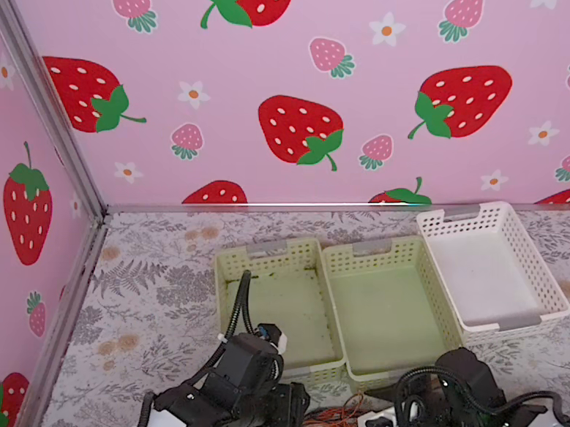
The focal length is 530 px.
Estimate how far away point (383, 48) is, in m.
0.980
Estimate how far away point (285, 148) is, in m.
1.160
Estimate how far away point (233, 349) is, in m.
0.654
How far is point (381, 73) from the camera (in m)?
1.016
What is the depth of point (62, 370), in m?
0.980
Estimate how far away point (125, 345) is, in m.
1.016
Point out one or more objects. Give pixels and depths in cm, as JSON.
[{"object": "white perforated basket", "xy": [486, 273], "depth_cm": 112.8}]
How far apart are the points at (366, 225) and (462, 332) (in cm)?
37.0
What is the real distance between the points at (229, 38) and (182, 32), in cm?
8.6
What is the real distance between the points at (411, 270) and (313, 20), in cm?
51.6
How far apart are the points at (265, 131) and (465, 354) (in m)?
0.650
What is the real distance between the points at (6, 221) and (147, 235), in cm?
30.5
